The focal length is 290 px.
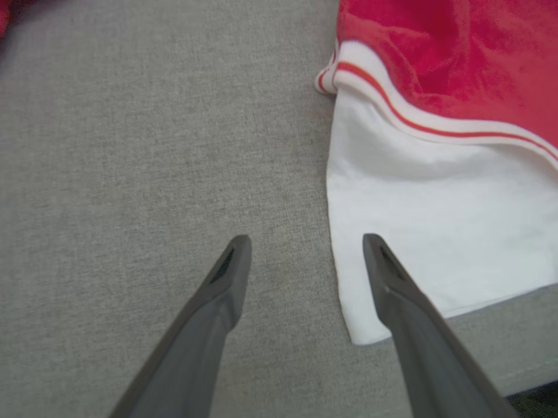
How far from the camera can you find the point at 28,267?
0.144m

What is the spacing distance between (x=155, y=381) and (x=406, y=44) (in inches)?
6.19

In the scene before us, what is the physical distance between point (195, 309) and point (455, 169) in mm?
128

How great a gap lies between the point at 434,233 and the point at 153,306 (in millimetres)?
141

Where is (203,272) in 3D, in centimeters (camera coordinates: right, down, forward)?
(-3.5, 3.0, 13.8)

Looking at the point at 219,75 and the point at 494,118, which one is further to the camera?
the point at 219,75

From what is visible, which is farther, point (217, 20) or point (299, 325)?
point (217, 20)

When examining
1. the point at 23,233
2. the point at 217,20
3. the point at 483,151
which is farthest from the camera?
the point at 217,20

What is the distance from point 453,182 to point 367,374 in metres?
0.105

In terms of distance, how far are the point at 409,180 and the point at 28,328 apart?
0.191 metres

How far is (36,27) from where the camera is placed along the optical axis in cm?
18.2

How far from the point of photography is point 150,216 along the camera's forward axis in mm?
145

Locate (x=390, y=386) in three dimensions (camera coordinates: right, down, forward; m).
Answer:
(0.054, 0.087, 0.128)

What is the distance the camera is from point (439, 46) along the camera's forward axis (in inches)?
5.34

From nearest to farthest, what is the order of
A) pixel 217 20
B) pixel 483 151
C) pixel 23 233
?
pixel 483 151
pixel 23 233
pixel 217 20

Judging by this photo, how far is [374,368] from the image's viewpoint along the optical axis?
0.130 m

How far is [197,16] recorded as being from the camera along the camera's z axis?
0.180m

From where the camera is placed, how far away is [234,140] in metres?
0.153

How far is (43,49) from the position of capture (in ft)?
0.579

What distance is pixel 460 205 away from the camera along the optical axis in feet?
0.443

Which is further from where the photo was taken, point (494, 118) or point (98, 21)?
point (98, 21)

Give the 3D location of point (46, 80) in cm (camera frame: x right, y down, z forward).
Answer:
(-12.6, -7.0, 16.9)

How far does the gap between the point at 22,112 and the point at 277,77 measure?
0.136 meters
